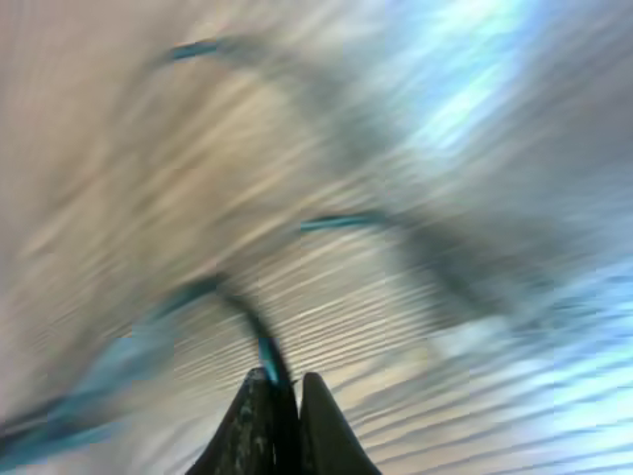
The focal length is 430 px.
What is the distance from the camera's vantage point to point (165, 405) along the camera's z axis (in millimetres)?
290

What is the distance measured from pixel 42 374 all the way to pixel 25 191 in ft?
0.61

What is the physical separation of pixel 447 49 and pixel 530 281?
0.268 feet

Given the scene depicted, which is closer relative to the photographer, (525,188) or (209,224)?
(525,188)

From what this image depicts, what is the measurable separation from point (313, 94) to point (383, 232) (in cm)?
5.9

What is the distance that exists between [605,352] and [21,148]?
1.035ft

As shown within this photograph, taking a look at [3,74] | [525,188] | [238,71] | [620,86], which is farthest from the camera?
[3,74]

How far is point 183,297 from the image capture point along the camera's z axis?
0.24 meters

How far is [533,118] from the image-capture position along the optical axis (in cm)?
13.1

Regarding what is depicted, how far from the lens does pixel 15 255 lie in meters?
0.31

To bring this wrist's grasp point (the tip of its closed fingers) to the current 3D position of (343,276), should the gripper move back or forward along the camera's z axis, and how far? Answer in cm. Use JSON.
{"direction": "forward", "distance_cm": 8.8}

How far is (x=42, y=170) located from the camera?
0.26 meters

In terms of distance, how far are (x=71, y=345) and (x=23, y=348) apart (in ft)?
0.28

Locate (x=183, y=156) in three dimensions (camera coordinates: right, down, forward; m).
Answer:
(-0.063, -0.038, 0.199)

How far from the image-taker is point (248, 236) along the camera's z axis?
0.653ft

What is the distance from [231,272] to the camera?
213 millimetres

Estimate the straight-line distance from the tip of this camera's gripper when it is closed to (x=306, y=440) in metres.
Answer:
0.03

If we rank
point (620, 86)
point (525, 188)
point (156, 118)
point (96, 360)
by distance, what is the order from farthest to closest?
point (96, 360), point (156, 118), point (525, 188), point (620, 86)

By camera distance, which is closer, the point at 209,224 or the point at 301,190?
the point at 301,190

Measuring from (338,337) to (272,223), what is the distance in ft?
0.20

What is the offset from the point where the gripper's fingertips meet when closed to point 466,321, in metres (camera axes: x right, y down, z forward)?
(0.061, -0.002, 0.071)

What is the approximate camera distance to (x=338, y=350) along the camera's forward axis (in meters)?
0.20

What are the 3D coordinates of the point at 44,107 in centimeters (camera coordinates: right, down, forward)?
(-15.3, -7.3, 23.2)

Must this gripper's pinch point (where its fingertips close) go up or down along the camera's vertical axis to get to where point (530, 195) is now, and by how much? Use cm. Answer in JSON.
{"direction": "up", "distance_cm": 4.8}

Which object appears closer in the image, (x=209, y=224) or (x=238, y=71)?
(x=238, y=71)

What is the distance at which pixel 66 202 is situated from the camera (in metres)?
0.26

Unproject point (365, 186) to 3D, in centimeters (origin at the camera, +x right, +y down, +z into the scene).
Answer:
(1.9, -1.9, 16.4)
